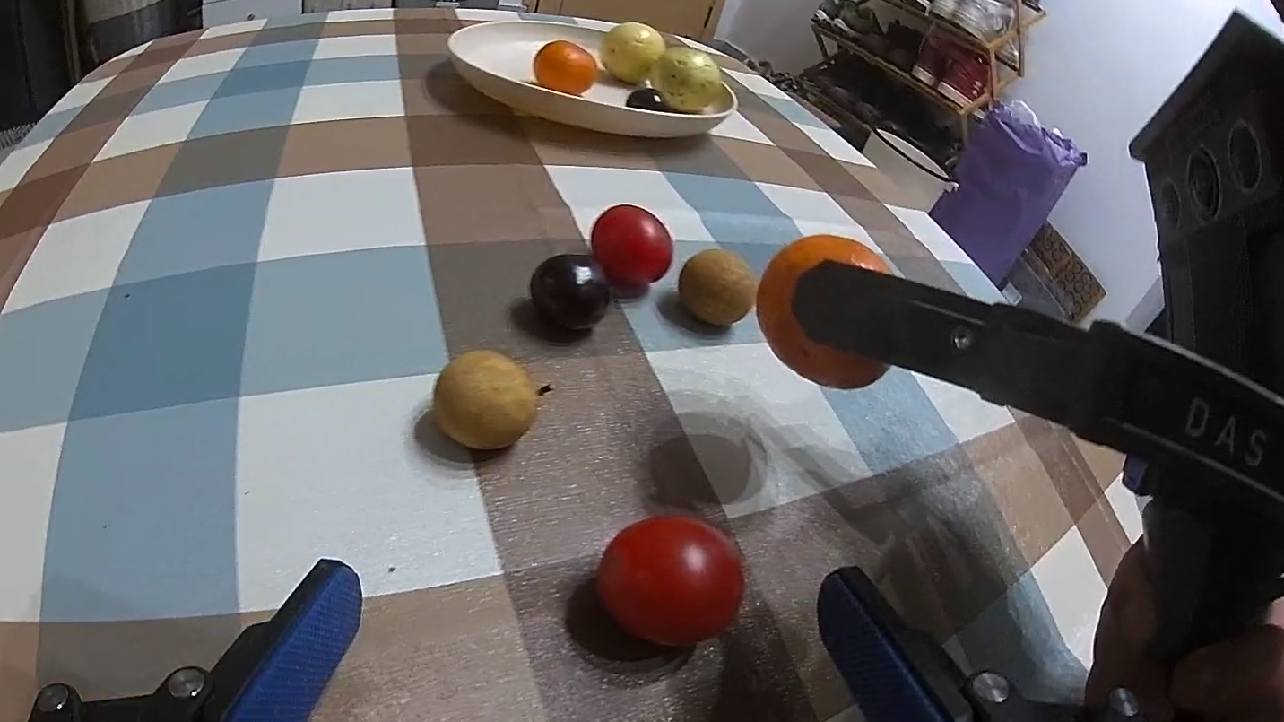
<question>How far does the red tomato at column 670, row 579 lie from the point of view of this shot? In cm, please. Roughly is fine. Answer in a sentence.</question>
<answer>The red tomato at column 670, row 579 has a depth from the camera of 11 centimetres.</answer>
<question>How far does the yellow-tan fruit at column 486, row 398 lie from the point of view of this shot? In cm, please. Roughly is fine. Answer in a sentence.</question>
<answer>The yellow-tan fruit at column 486, row 398 has a depth from the camera of 13 centimetres.</answer>
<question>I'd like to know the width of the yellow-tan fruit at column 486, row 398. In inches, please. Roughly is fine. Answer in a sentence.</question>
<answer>The estimated width of the yellow-tan fruit at column 486, row 398 is 1 inch.</answer>
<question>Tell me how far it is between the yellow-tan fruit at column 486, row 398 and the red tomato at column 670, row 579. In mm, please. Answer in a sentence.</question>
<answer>The straight-line distance between the yellow-tan fruit at column 486, row 398 and the red tomato at column 670, row 579 is 61 millimetres.</answer>
